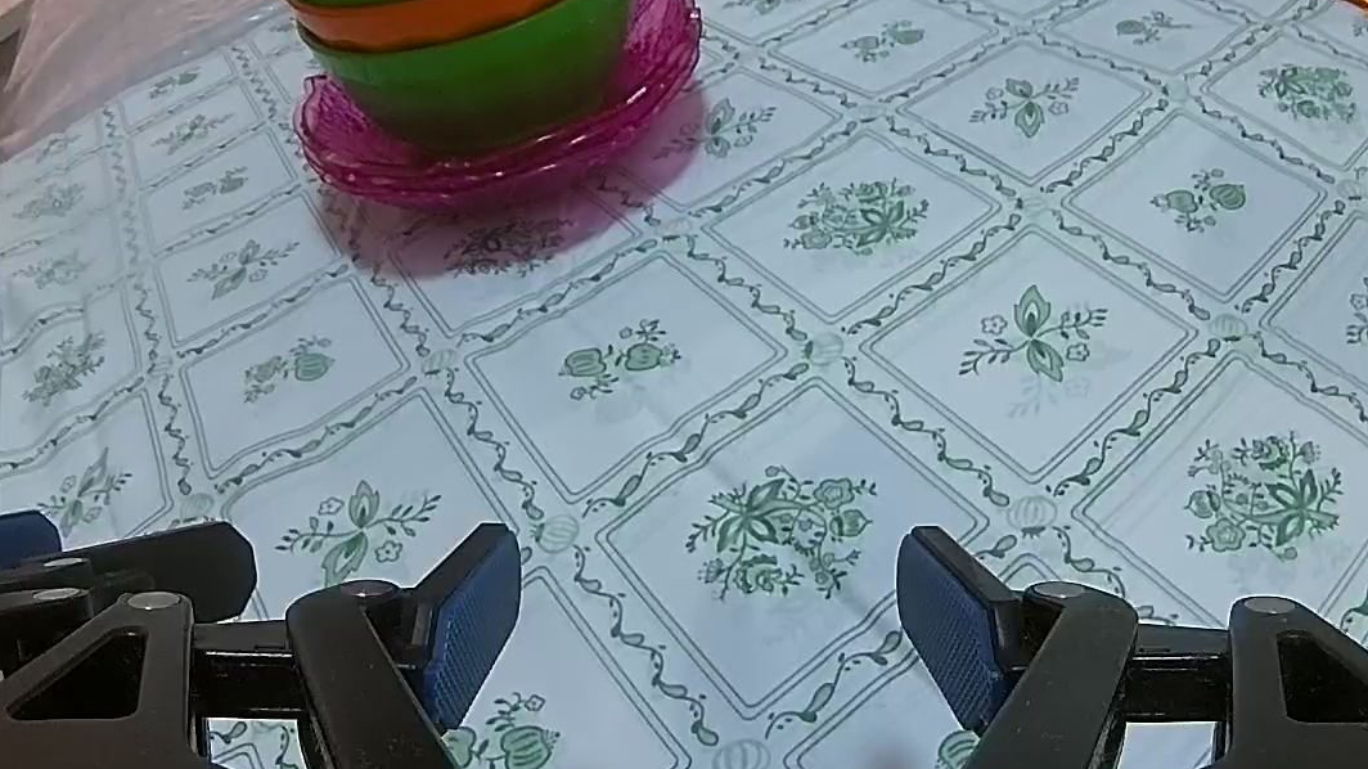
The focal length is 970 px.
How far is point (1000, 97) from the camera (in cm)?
38.4
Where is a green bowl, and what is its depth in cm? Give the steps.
Pixel: (493, 89)
Opposite edges: (356, 102), (629, 14)
Size in the image = √((629 − 356)² + (102 − 14)²) = 287 px
Real size ≈ 11.2 cm
Distance from the camera = focal length × real size ÷ size in the image = 970 × 11.2 ÷ 287 = 37.9 cm
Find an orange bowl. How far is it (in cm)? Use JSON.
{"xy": [428, 19], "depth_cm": 31.6}
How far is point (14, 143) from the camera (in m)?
0.558
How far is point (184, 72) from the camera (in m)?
0.577
